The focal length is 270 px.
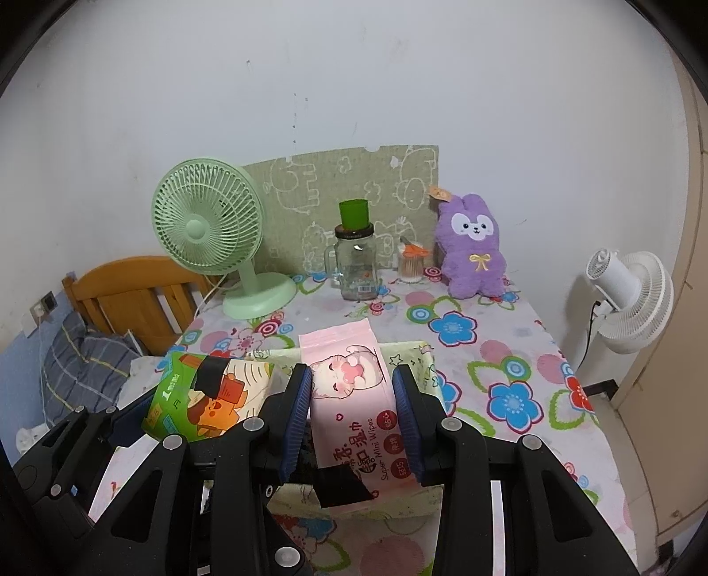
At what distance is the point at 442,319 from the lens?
0.46 metres

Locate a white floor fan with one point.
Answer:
[633, 301]

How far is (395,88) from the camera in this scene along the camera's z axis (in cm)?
42.4

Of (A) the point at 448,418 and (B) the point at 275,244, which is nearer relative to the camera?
(A) the point at 448,418

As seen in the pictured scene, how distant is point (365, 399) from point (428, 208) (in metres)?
0.54

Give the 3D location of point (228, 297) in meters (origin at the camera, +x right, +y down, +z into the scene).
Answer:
(-0.276, -0.013, 0.564)

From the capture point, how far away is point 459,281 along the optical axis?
48.6cm

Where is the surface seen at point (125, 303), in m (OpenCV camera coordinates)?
(-0.815, 0.000, 0.733)

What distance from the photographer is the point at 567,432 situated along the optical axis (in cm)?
22.9

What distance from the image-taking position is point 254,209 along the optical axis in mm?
397

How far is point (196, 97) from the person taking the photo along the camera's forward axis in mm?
426

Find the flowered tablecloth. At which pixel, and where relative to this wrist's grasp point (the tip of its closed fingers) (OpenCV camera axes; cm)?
(509, 355), offset (23.8, 4.2, 23.0)

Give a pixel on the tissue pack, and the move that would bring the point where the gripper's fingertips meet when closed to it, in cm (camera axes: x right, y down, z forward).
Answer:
[208, 399], offset (-6.6, 0.7, -2.4)

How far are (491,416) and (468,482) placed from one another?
0.29m

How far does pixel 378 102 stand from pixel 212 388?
57.3 cm

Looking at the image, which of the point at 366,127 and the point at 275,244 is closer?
the point at 366,127

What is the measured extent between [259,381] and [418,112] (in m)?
0.57

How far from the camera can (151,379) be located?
0.38 meters

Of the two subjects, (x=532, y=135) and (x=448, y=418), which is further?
(x=532, y=135)

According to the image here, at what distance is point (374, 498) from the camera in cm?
8.6

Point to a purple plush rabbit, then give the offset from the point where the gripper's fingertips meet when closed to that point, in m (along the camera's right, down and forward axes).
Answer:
(471, 248), offset (0.226, -0.140, 0.345)
